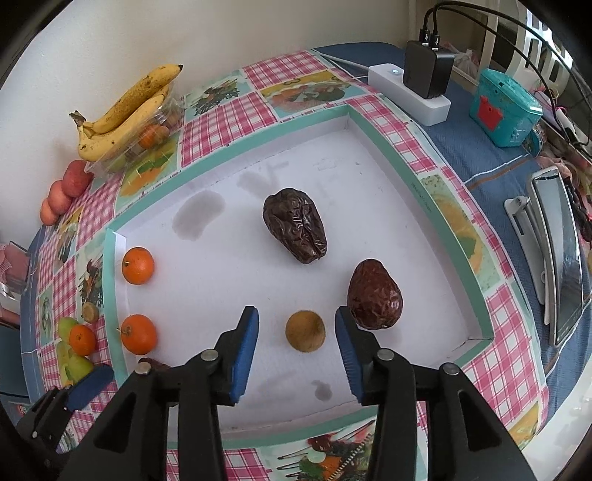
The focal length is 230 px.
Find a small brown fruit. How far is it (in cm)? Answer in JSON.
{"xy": [305, 328], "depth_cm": 13.3}
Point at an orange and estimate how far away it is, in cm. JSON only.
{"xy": [138, 262], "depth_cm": 17.0}
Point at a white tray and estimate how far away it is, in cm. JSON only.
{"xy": [235, 266], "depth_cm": 17.8}
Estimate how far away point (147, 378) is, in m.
0.06
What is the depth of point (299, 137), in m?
0.20
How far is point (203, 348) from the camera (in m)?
0.16
